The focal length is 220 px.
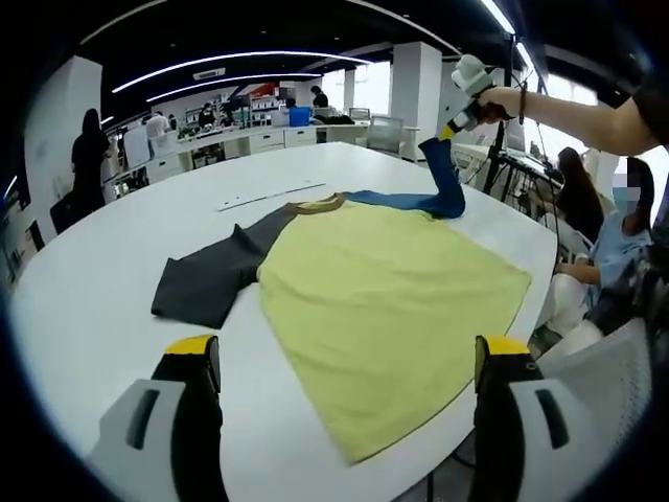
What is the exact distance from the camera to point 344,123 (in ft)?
8.535

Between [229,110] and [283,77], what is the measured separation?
228.2 cm

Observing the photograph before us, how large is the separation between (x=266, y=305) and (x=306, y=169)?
55.9 centimetres

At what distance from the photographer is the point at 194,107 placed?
4.341 meters

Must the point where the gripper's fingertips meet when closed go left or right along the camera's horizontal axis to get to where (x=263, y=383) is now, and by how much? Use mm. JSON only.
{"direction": "left", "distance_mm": 72}

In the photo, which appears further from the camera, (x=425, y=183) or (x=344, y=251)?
(x=425, y=183)

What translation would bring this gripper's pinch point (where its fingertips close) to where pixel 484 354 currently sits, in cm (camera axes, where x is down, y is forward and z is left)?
(-0.2, -4.7, -6.6)

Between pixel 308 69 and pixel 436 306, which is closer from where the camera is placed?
pixel 436 306

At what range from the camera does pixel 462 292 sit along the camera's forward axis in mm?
266

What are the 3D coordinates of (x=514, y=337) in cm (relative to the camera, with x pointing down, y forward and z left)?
(11.6, 20.1, -21.7)

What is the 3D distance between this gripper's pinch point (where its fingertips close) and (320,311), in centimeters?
12.2

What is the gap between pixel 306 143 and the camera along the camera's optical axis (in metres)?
2.363

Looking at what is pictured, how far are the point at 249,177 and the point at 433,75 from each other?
4.792 metres

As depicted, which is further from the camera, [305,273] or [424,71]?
[424,71]

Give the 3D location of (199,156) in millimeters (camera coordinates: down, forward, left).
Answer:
(-1893, 3637, 3064)

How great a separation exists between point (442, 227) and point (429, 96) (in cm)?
466.5

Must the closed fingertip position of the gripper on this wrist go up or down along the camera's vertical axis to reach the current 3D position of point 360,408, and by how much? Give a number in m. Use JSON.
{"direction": "down", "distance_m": 0.089}

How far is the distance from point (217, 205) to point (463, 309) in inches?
21.50

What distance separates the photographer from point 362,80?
512.1 cm

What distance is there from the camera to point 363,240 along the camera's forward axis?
35.8 cm

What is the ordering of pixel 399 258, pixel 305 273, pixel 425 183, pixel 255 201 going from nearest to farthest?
pixel 305 273
pixel 399 258
pixel 255 201
pixel 425 183

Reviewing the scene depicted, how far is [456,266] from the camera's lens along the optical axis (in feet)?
1.017

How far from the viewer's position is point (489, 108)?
283 mm

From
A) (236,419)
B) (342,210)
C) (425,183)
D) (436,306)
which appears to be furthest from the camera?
(425,183)

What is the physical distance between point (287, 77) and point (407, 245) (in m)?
7.677

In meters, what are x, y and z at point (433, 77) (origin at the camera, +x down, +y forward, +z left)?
(-3.521, 3.348, -1.856)

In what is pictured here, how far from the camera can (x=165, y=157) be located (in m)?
1.483
